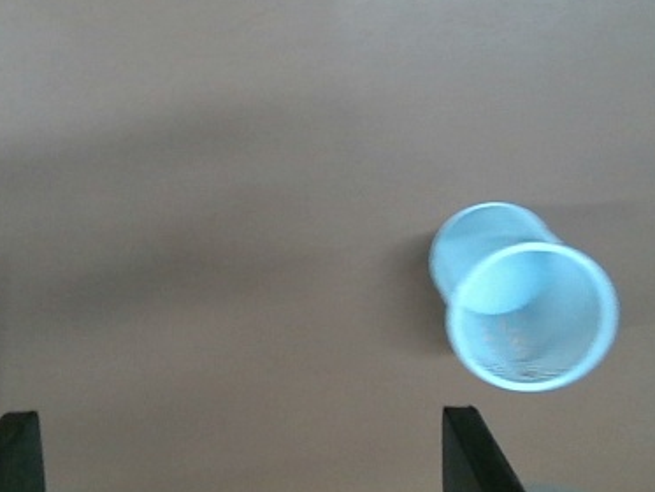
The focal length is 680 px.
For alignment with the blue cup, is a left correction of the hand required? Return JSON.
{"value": false}

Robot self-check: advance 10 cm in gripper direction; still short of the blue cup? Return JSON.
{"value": true}

